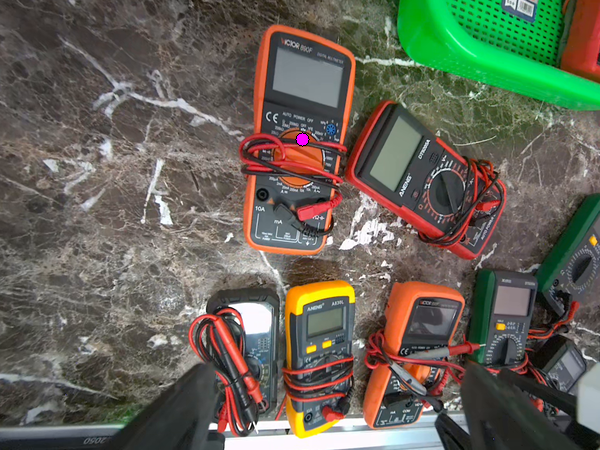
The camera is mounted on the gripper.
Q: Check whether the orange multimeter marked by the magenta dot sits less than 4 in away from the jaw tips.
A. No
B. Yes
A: A
